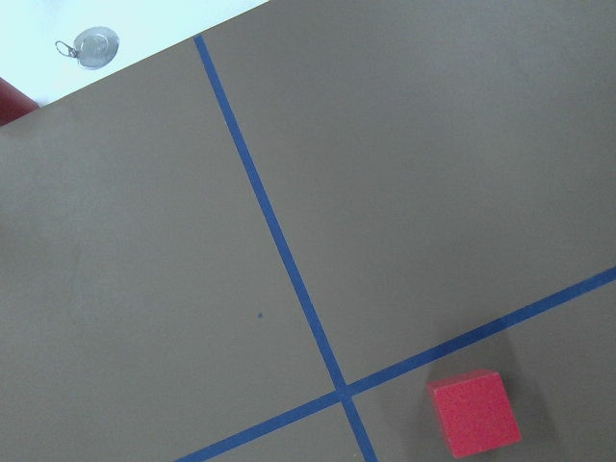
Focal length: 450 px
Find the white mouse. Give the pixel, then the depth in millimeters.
I'd need a view that shows the white mouse, and this one doesn't.
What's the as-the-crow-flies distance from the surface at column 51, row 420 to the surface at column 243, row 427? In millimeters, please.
It comes to 187 mm.
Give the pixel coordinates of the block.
column 473, row 413
